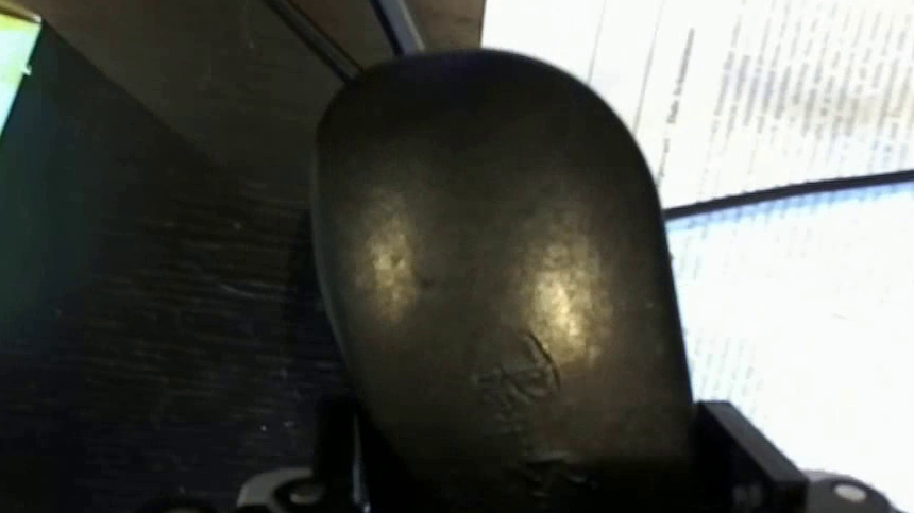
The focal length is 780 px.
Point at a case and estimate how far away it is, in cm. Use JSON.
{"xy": [498, 224], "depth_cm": 15.0}
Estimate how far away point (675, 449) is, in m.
0.149
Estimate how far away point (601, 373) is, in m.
0.149
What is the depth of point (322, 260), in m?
0.153
